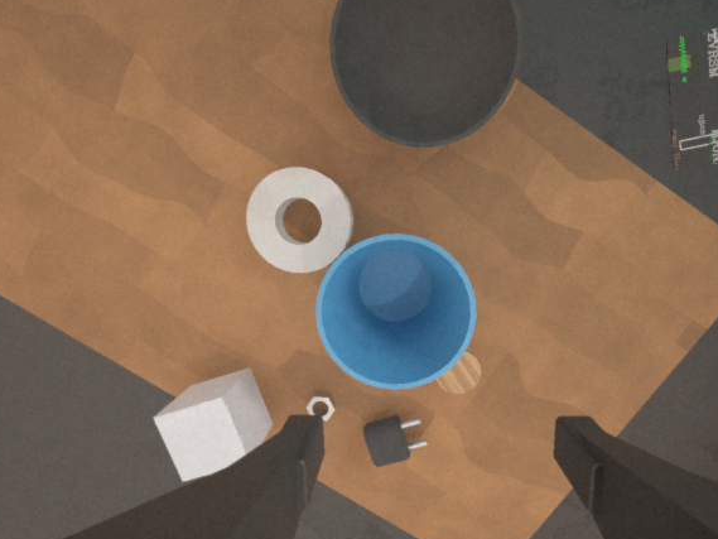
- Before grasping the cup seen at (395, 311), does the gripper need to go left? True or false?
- True
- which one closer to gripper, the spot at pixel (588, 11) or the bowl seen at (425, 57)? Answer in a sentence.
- Of the spot at pixel (588, 11) and the bowl seen at (425, 57), the one with less distance to the fingertips is the bowl seen at (425, 57).
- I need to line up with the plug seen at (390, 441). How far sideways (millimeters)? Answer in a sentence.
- To line the gripper up with the plug seen at (390, 441), it needs to move 17 millimetres left.
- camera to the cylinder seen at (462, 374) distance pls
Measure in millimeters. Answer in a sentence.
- The range from the camera to the cylinder seen at (462, 374) is 271 millimetres.
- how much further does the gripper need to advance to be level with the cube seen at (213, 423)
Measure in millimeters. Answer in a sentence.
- The cube seen at (213, 423) lies ahead of the gripper tips, along the gripper axis, by 130 millimetres.
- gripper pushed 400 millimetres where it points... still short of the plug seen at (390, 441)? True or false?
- False
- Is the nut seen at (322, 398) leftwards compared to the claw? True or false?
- True
